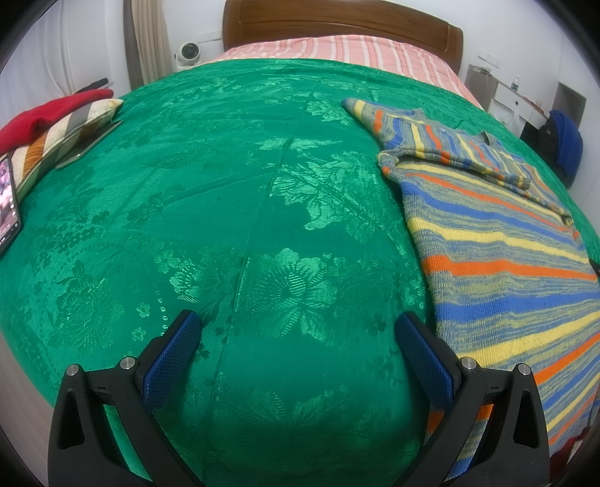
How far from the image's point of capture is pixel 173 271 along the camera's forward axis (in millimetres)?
100

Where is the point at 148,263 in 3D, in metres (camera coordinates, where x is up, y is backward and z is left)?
(-0.008, -0.102, 0.078)

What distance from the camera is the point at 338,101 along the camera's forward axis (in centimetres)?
28.3

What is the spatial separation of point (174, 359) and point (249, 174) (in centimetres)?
12.3

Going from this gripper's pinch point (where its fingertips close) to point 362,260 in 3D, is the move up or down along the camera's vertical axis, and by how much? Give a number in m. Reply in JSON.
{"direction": "up", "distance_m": 0.028}

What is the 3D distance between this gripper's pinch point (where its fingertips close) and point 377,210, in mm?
75

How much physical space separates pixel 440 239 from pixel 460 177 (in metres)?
0.104

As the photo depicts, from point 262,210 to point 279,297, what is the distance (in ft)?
0.177

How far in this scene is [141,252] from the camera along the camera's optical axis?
106 mm

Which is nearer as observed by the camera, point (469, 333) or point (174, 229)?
point (469, 333)

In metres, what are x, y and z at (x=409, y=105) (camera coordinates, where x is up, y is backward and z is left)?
(0.269, -0.343, -0.210)

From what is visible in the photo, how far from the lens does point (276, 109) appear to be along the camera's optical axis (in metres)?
0.240

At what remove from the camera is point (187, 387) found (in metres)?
0.070

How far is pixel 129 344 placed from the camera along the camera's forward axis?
0.249 ft

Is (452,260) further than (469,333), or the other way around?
(452,260)

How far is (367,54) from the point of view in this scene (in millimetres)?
950

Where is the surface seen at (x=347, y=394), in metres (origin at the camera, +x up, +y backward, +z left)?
(-0.056, -0.074, -0.018)

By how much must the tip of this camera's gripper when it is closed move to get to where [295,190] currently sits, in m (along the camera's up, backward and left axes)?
(0.070, -0.010, 0.002)

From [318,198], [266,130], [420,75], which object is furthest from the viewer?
[420,75]

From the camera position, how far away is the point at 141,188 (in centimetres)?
14.1

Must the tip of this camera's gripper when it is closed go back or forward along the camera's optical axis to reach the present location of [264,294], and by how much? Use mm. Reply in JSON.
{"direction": "back", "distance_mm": 33}

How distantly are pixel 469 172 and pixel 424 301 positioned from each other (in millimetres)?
170

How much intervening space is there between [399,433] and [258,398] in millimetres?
58

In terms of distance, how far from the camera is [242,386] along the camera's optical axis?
7.4 centimetres

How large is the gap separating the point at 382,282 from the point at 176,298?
9.6 centimetres

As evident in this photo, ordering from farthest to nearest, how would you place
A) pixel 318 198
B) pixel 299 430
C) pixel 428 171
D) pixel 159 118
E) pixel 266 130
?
pixel 159 118
pixel 266 130
pixel 428 171
pixel 318 198
pixel 299 430

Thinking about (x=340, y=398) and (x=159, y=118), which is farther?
(x=159, y=118)
